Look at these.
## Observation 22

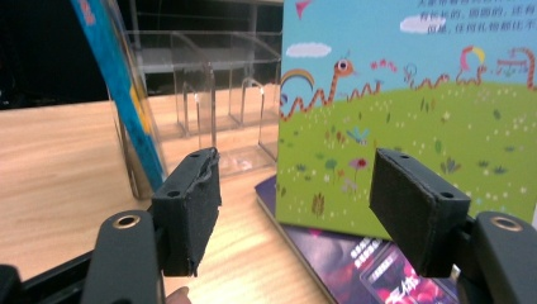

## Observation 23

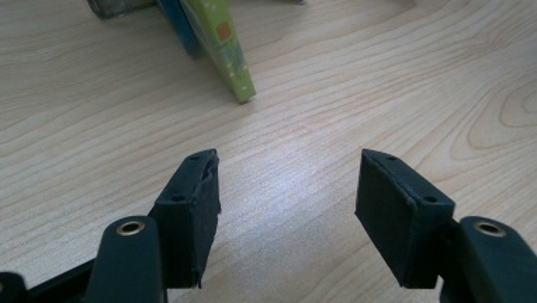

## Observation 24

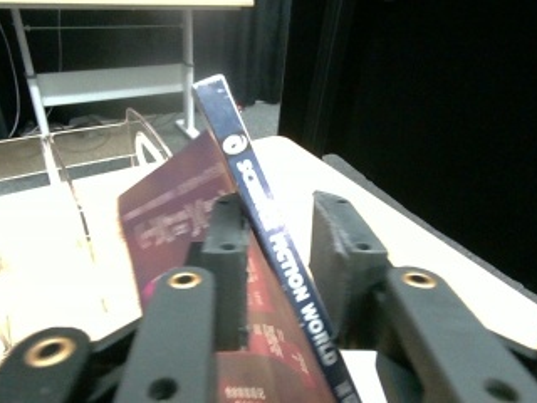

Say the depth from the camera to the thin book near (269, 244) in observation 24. 9.0 cm.
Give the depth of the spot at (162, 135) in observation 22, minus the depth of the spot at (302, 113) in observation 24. -124.4 cm.
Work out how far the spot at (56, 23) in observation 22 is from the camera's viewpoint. 134.5 cm.
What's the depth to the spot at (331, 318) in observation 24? 8.6 cm.
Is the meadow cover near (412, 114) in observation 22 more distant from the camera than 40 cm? No.
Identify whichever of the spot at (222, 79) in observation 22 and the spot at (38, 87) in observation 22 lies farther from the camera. The spot at (38, 87) in observation 22.
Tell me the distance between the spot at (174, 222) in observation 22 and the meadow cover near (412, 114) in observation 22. 18.2 cm.
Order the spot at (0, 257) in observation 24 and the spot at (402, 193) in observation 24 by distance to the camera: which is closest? The spot at (0, 257) in observation 24.
